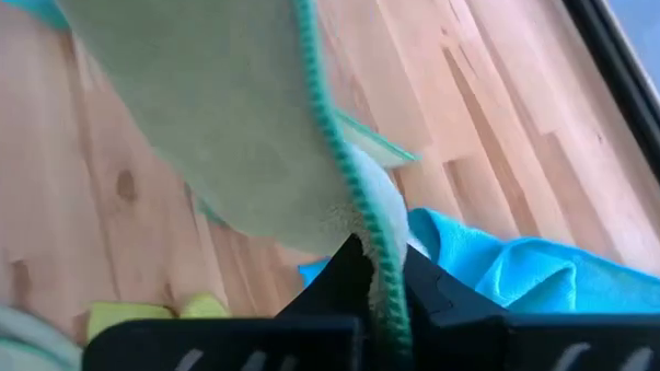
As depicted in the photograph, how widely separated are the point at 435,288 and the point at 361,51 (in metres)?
0.323

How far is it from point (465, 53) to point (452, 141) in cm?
9.5

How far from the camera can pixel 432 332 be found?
0.181ft

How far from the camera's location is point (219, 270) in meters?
0.315

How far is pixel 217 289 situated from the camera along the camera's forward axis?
0.312 m

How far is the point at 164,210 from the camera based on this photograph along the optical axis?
0.326 m

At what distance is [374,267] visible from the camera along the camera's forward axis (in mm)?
80

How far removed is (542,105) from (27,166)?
1.617 ft

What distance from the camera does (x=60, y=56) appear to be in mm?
358

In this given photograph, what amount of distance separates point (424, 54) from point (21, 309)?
1.418 ft

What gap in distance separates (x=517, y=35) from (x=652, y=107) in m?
0.145

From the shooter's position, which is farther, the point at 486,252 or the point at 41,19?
the point at 41,19

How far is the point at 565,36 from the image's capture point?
350mm

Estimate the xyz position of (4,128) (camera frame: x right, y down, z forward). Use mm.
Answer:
(-311, -54, 345)

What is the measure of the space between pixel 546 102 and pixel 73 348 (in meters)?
0.469

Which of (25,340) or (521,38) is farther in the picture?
(521,38)

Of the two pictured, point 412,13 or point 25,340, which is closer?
point 25,340

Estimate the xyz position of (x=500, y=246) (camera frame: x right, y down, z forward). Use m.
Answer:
(0.148, 0.053, 0.304)

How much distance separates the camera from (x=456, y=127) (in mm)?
335

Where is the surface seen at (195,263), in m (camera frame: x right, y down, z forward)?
(-0.119, 0.069, 0.316)

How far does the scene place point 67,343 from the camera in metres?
0.288
